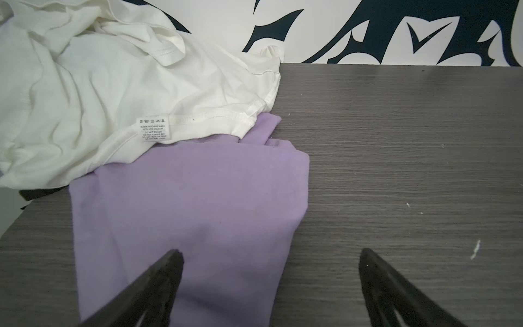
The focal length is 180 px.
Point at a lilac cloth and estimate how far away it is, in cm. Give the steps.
Position in the image: (209, 196)
Edge pixels: (73, 228), (302, 217)
Span in the image = sqrt((302 - 73)**2 + (228 - 217)**2) = 229 px
Actual span ~ 20.3 cm
Distance from the camera = focal length * actual span / span in the image = 180 * 20.3 / 229 = 16.0 cm
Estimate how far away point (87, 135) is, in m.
0.190
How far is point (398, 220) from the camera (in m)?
0.176
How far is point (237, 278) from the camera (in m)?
0.121
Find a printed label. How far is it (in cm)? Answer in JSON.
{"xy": [153, 125], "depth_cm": 19.2}
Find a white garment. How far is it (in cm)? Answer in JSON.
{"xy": [99, 63], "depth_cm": 20.5}
